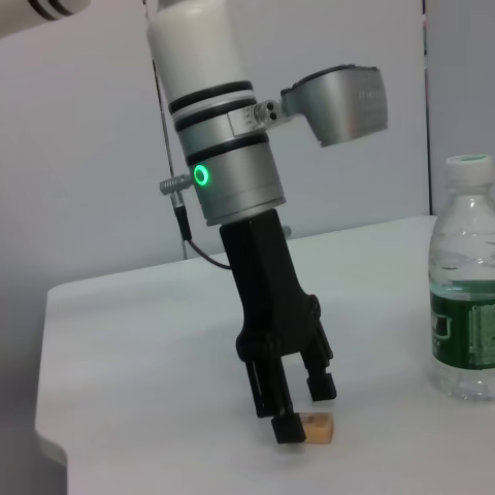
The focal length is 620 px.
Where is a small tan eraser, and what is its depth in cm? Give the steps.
Position in the image: (319, 427)
Edges: (317, 413), (317, 443)
Span in the image = 443 - 413 = 30 px
Physical span ≈ 2.1 cm
Distance from the camera = focal length * physical span / span in the image = 620 * 2.1 / 30 = 43.4 cm
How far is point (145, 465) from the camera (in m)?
0.43
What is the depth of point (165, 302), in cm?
74.7
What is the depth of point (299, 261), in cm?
85.1
